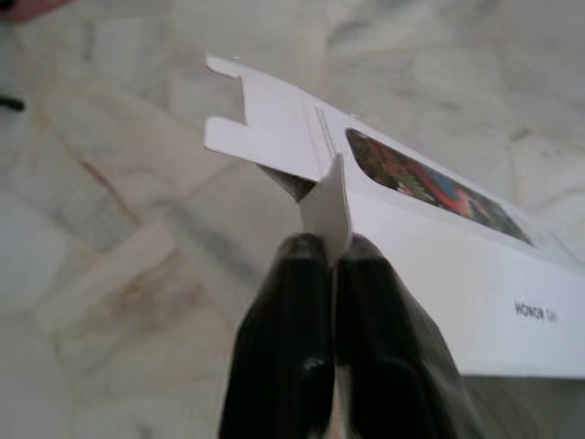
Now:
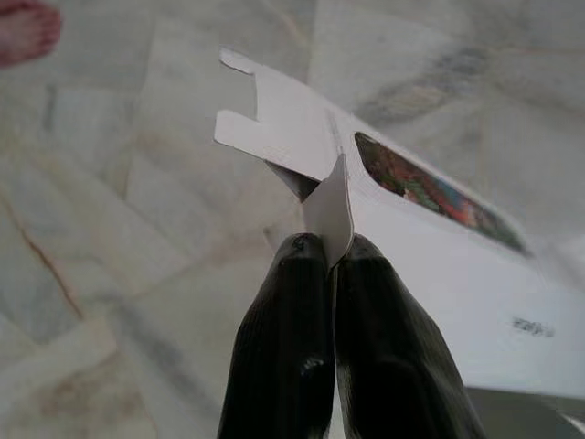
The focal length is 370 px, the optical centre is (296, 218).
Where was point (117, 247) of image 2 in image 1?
[166, 154]
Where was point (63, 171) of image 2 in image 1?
[108, 95]
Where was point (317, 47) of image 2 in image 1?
out of view
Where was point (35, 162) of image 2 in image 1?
[80, 91]
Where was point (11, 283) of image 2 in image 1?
[69, 203]
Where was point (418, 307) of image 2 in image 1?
on the gripper
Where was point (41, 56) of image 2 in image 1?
out of view
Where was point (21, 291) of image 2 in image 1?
[80, 209]
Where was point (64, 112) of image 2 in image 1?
[102, 43]
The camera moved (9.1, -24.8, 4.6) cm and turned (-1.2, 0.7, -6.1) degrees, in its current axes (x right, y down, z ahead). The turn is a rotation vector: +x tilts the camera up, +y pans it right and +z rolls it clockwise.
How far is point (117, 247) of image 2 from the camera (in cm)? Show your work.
Match in image 1: (166, 154)
Lens distortion: small
Without the rotation = (166, 154) rotated by (1.2, -0.7, 6.1) degrees = (168, 132)
Shift in y = 132 - 247 = -115 px
Pixels from centre = 132 - 218 = -86 px
Depth = (focal length · move down - pixels from centre · move ahead) / shift = (370 · (-24.8) - (-86) · 4.6) / (-115) = (-9176 - (-395.6)) / (-115) = -8780.4 / (-115) = 76.4 cm
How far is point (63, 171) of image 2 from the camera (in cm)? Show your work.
Match in image 1: (108, 95)
Lens distortion: small
Without the rotation = (108, 95) rotated by (1.2, -0.7, 6.1) degrees = (116, 66)
Shift in y = 66 - 171 = -105 px
Pixels from centre = 66 - 218 = -152 px
Depth = (focal length · move down - pixels from centre · move ahead) / shift = (370 · (-24.8) - (-152) · 4.6) / (-105) = (-9176 - (-699.2)) / (-105) = -8476.8 / (-105) = 80.7 cm
